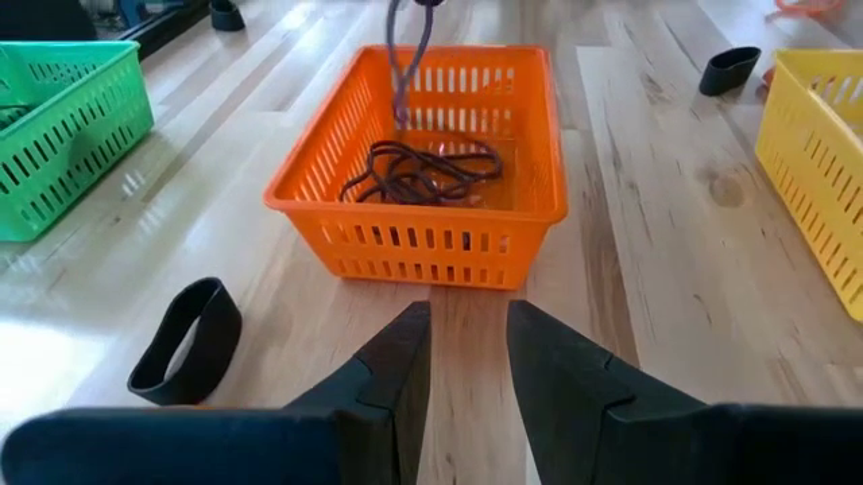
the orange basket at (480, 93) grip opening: 11cm
